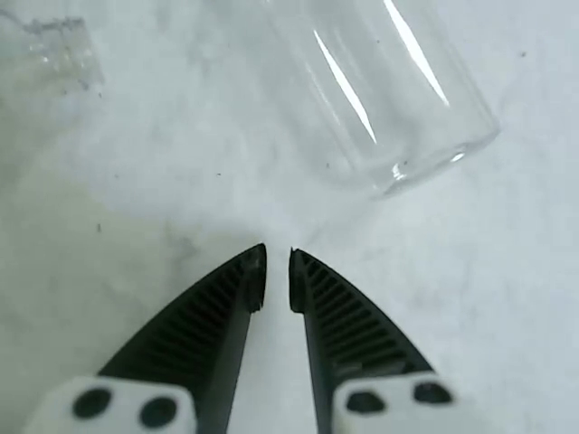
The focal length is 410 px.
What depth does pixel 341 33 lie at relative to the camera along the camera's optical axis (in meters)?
0.149

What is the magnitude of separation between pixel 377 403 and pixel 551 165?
5.11 inches

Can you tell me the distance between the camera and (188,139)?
13.8 cm

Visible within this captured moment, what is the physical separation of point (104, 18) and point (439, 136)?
0.124 metres

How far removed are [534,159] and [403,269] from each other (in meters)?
0.068

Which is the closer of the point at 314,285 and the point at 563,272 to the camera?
the point at 314,285

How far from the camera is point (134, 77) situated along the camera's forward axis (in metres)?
0.137

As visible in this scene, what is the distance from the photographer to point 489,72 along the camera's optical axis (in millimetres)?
157

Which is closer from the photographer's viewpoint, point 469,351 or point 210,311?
point 210,311

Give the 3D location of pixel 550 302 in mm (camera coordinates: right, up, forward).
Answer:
(96, -32, 155)

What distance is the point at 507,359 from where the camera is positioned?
0.150m

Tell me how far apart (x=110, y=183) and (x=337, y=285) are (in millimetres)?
81

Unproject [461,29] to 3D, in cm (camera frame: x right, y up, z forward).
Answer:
(6.2, 7.2, 15.6)

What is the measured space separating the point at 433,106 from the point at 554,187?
0.058 metres

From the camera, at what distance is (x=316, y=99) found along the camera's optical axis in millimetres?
146

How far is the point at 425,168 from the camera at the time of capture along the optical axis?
0.492ft

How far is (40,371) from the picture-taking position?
126mm

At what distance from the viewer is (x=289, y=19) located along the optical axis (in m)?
0.146

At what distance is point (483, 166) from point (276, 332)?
9.8 centimetres

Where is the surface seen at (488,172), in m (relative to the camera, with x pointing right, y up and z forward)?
(0.072, 0.017, 0.155)

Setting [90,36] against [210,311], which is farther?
[90,36]
